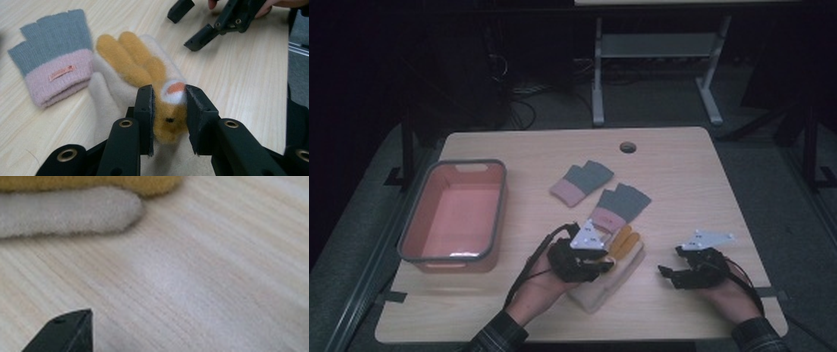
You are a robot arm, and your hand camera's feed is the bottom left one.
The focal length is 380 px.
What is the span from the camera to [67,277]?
125mm

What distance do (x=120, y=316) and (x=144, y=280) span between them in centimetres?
1.4

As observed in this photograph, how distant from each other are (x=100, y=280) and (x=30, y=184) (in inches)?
1.68

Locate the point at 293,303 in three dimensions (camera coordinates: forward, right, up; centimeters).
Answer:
(11.8, 4.4, -1.2)

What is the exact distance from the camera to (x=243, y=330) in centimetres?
11.4

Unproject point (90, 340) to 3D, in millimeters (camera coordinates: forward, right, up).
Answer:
(87, -15, -18)

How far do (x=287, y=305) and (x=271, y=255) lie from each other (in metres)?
0.02

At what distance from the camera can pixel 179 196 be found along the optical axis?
14.3cm

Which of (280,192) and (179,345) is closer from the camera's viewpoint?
(179,345)

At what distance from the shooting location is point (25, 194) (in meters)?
0.14

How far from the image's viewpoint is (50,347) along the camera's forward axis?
2.78 inches

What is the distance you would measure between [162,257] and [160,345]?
0.03 metres

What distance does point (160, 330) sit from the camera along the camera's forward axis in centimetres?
11.4

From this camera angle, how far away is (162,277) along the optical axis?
0.12 m

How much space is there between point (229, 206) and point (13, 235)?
2.99 inches

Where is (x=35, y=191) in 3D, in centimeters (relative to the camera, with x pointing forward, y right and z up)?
(13.8, -4.1, 2.5)

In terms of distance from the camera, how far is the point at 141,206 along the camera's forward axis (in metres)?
0.14

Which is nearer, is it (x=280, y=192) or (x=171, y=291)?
(x=171, y=291)

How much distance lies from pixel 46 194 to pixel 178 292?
5.9 cm

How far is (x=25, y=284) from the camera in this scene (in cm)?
12.4
